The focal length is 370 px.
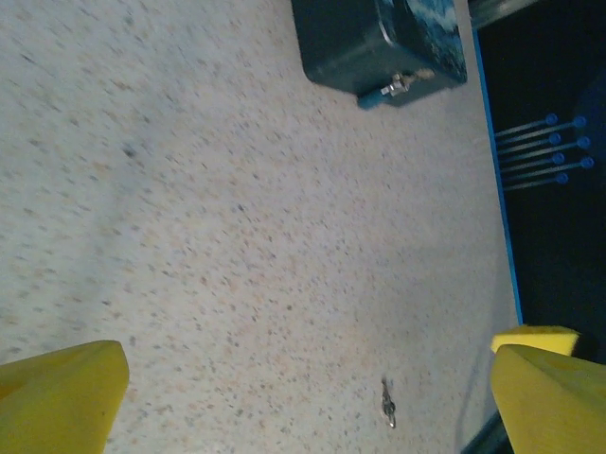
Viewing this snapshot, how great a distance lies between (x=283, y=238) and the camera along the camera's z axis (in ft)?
0.836

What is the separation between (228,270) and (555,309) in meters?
0.664

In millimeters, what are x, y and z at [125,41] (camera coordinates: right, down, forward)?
(-93, -98, 192)

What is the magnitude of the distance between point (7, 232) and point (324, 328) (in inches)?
7.78

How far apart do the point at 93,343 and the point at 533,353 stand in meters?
0.100

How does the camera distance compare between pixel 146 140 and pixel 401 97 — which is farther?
pixel 401 97

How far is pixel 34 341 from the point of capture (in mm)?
146

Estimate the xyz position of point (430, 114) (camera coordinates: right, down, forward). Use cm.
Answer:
(16.7, -14.7, 48.2)

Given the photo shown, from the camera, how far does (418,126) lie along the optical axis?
0.449 metres

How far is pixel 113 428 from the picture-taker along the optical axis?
162 millimetres

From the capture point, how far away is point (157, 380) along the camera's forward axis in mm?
179

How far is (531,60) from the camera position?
0.690 meters

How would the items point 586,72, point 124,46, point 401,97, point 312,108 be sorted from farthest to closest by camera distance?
point 586,72
point 401,97
point 312,108
point 124,46

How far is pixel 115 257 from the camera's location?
0.568ft

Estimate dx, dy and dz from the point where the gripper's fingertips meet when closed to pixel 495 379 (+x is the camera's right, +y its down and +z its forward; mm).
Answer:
(47, 4, -1)

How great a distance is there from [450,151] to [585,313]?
1.268ft

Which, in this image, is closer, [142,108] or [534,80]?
[142,108]

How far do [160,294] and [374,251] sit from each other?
20.3 cm

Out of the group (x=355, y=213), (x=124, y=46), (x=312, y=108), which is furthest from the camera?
(x=355, y=213)

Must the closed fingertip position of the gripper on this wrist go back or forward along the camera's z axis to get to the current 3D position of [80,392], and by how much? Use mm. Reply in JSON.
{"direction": "back", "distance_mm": 17}

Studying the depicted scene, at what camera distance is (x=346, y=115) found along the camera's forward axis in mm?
334

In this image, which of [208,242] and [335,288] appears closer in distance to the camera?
[208,242]

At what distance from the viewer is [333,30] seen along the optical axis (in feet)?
0.894

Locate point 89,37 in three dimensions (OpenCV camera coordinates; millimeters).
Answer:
(-105, -93, 179)

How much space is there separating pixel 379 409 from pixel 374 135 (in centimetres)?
25.0

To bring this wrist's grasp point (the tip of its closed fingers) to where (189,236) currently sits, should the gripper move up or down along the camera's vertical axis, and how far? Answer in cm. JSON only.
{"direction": "up", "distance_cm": 2.9}

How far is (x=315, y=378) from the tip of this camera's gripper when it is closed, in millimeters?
179
